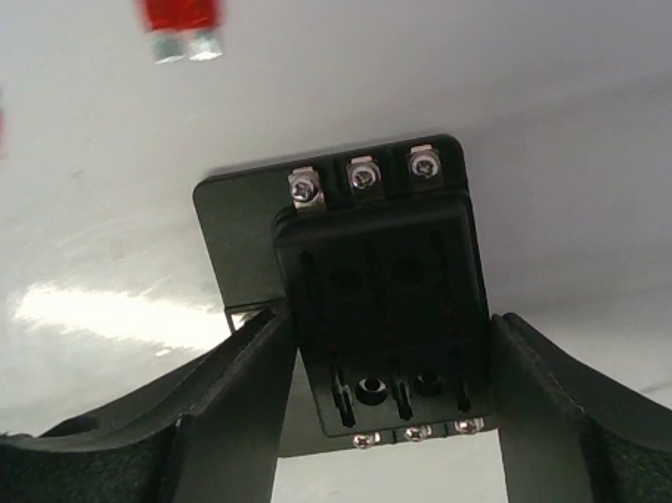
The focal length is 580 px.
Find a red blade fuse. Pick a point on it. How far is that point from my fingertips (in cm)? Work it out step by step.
Where the fingertips would meet: at (380, 323), depth ≈ 14.9 cm
Red blade fuse: at (180, 2), depth ≈ 13.9 cm
Ahead = object depth - fingertip depth = 13.9 - 14.9 = -1.0 cm
Right of the fingertips ≈ -4.8 cm
Down from the fingertips ≈ -7.8 cm
Distance = √(ahead² + right² + down²) = √((-1.0)² + (-4.8)² + (-7.8)²) = 9.2 cm
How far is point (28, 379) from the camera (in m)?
0.175
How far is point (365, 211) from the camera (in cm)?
14.0
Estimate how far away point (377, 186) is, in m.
0.143
